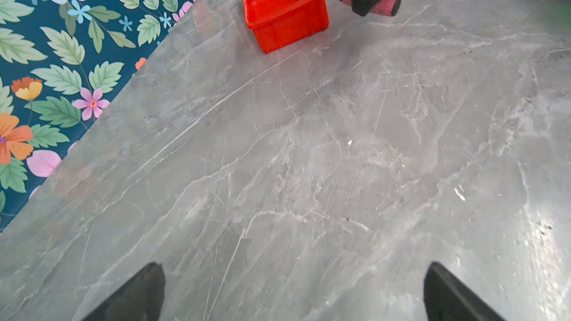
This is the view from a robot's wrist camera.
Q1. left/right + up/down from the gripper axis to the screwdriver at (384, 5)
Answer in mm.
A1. 81 millimetres right, then 68 millimetres up

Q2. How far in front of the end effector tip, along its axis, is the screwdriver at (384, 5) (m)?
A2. approximately 0.218 metres

